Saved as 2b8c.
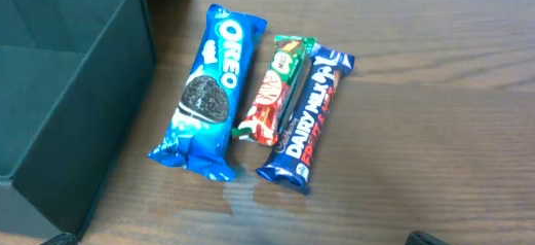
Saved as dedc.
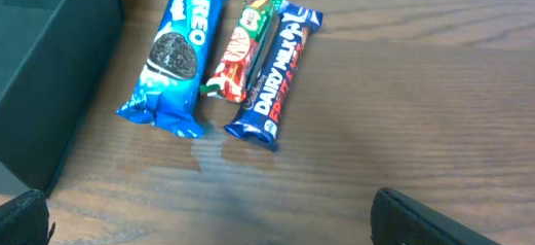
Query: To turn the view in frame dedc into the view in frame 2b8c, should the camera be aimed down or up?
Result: up
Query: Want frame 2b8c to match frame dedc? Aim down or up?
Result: down
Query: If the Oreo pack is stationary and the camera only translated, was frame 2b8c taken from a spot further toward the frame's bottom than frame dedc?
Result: no
